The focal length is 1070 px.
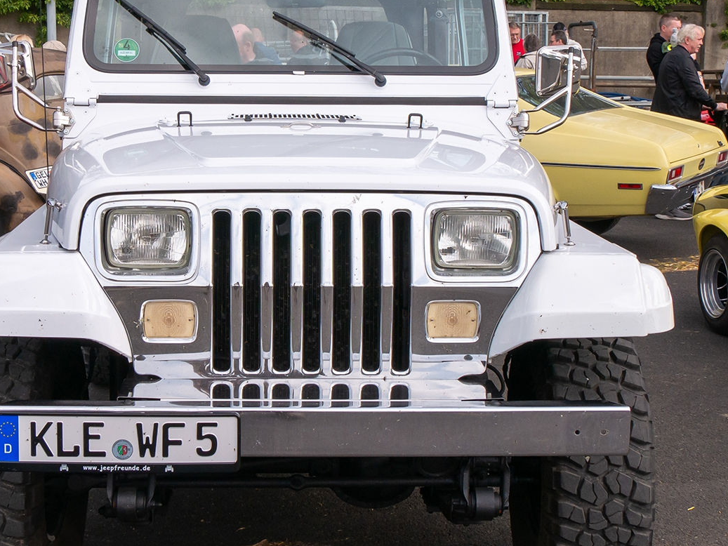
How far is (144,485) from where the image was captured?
9.79ft

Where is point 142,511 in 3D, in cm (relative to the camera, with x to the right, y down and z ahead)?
(-62, 67, 297)

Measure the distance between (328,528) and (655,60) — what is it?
31.7ft

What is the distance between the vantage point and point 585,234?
3.62m

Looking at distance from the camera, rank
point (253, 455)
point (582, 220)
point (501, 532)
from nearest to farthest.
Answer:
point (253, 455) < point (501, 532) < point (582, 220)

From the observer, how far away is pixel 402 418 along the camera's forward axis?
2692 millimetres

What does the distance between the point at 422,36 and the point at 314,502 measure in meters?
1.89

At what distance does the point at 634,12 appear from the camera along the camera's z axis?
71.2ft

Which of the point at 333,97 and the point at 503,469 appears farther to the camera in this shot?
the point at 333,97

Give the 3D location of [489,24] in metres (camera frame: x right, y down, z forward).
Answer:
(0.50, -0.99, 4.30)

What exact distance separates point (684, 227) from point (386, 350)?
347 inches

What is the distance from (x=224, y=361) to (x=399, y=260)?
56cm

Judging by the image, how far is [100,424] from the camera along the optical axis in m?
2.69

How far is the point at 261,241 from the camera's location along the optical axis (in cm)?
290

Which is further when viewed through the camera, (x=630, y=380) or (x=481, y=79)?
(x=481, y=79)

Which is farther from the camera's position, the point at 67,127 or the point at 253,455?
the point at 67,127

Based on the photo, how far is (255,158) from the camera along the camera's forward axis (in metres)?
3.05

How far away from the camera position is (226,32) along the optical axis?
13.6 ft

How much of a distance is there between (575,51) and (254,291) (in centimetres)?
236

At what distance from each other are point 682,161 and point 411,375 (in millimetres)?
6737

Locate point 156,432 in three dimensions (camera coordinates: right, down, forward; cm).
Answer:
(-53, 41, 270)

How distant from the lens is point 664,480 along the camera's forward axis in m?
4.49

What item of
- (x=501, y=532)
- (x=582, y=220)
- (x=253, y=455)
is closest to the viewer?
(x=253, y=455)
